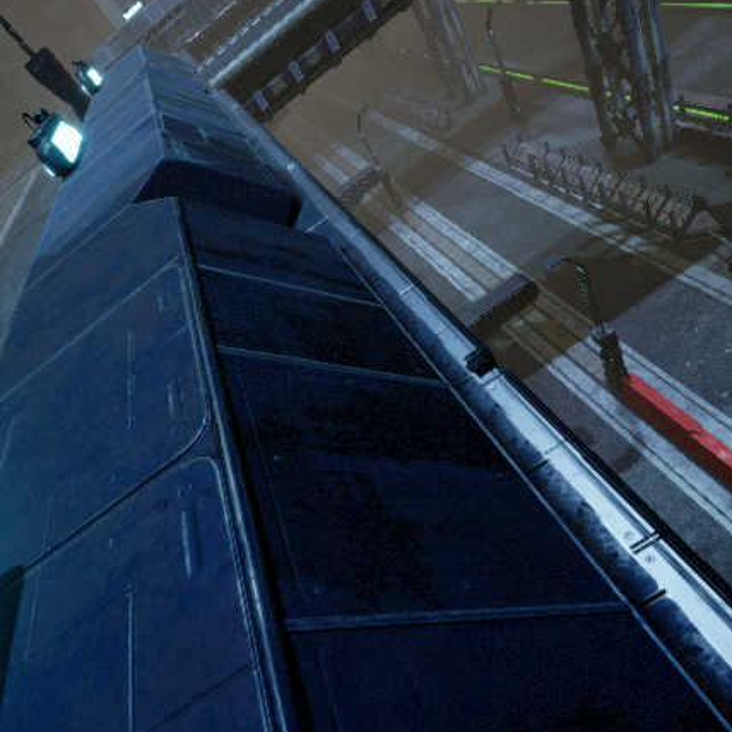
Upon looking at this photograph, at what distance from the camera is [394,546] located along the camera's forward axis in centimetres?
118

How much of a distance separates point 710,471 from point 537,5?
39.9 metres

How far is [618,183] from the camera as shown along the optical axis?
22.4m

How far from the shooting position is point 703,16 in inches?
1202

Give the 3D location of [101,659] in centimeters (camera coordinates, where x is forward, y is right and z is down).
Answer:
(101, -52, 58)

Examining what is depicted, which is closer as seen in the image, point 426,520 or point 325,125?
point 426,520

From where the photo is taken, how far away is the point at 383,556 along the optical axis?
3.73 ft

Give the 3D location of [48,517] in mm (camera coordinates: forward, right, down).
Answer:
(1447, -891, 426)

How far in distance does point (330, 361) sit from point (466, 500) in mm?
677

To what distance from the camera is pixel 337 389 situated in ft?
5.60

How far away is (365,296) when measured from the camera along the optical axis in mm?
2598

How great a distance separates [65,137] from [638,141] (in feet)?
76.7

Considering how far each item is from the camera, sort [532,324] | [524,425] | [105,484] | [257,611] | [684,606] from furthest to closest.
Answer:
1. [532,324]
2. [524,425]
3. [684,606]
4. [105,484]
5. [257,611]

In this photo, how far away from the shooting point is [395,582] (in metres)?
1.08

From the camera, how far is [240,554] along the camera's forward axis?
3.31ft

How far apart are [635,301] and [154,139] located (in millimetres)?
18401

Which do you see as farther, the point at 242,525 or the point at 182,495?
the point at 182,495

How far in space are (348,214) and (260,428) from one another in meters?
5.77

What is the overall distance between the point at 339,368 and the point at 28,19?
73.9 m

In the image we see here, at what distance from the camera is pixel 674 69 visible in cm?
2879

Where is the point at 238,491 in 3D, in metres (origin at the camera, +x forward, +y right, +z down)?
(1.14, -0.28, 0.27)

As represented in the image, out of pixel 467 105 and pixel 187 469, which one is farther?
pixel 467 105

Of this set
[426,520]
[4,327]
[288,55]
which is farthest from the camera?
[288,55]
